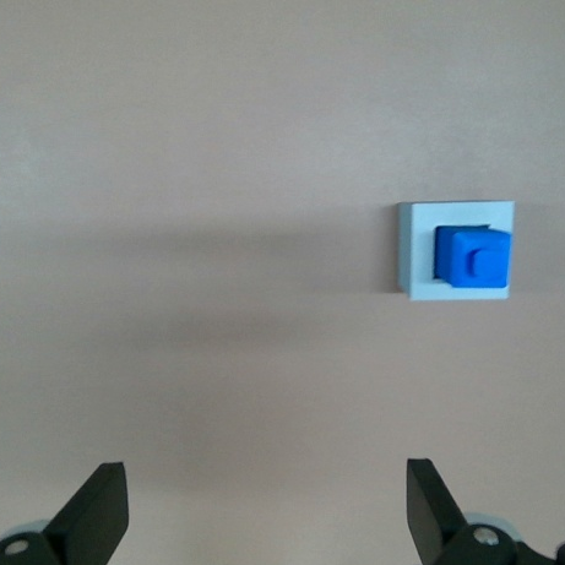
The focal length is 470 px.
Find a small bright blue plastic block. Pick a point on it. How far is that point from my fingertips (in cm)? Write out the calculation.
Where the fingertips would meet: at (271, 457), depth ≈ 15.5 cm
Small bright blue plastic block: at (473, 254), depth ≈ 37.5 cm
Forward = object depth - fingertip depth = 37.5 - 15.5 = 22.0 cm
Right of the fingertips ≈ 14.7 cm
Down from the fingertips ≈ -8.6 cm
Total distance = √(forward² + right² + down²) = √(22.0² + 14.7² + (-8.6)²) = 27.8 cm
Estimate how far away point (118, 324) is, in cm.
54.9
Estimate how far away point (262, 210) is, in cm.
51.4
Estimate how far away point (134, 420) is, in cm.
57.3
